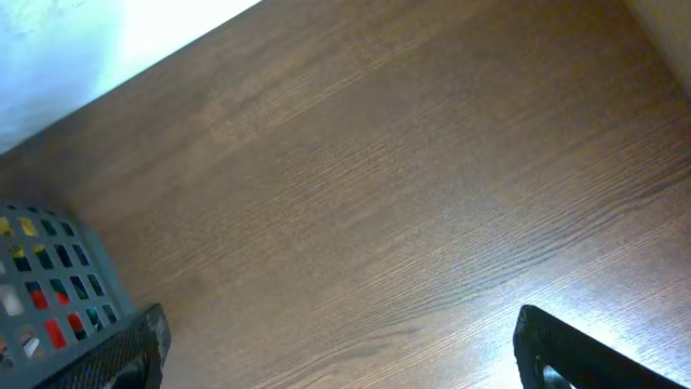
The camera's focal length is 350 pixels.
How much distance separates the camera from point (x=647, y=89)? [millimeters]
Point (x=647, y=89) appears at a camera distance of 368 millimeters.
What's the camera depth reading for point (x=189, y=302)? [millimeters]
From the viewpoint of this photo, point (x=189, y=302) is 400 millimeters away.
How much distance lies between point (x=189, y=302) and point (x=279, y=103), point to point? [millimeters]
The estimated distance from point (x=279, y=103) to point (x=189, y=302) is 251 millimeters.
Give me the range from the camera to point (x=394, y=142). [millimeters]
The camera sees point (x=394, y=142) at a depth of 390 millimeters.
